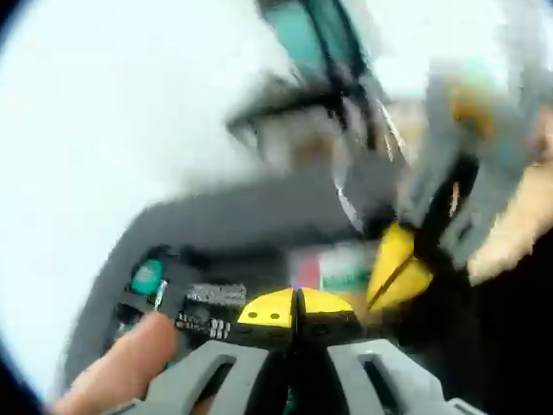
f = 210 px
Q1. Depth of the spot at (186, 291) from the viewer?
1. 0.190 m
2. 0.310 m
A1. 1.

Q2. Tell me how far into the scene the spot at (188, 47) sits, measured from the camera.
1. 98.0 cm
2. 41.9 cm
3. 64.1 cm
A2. 3.

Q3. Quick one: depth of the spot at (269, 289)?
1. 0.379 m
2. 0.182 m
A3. 2.

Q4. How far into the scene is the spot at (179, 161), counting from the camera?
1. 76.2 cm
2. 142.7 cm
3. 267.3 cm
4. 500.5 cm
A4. 1.

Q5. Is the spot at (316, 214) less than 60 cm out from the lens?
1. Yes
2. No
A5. 1.

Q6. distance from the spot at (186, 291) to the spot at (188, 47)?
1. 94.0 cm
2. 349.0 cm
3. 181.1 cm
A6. 1.

